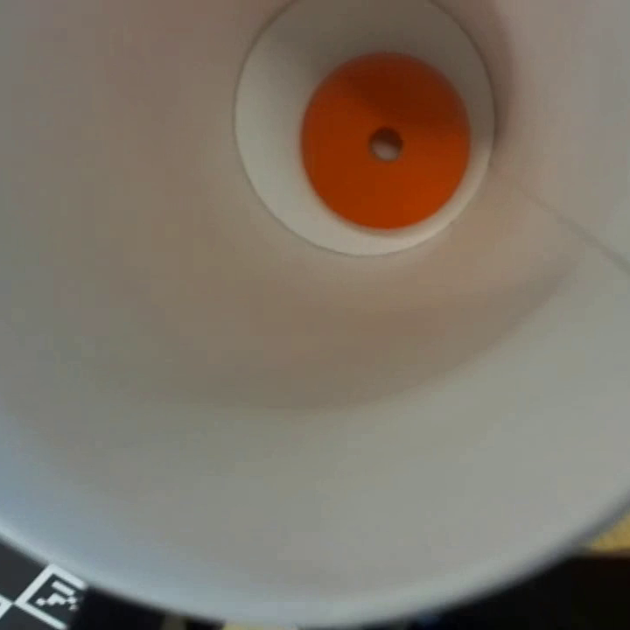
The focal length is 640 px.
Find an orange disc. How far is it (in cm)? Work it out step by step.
Location: (386, 187)
Endpoints: (385, 53), (385, 230)
Span in pixels = 230 - 53 = 177 px
True span ≈ 3.8 cm
Depth = focal length * true span / span in pixels = 640 * 3.8 / 177 = 13.7 cm
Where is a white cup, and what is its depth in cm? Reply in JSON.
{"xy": [281, 456], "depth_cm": 8.3}
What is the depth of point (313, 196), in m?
0.150
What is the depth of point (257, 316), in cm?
11.4
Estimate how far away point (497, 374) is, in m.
0.084
